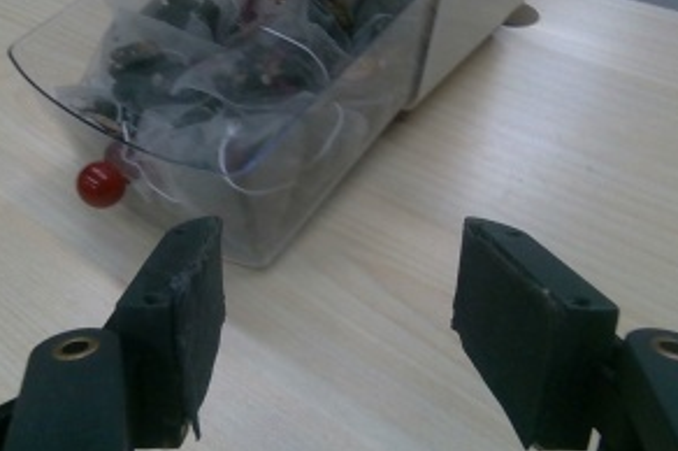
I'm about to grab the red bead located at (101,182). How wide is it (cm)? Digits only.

1.6

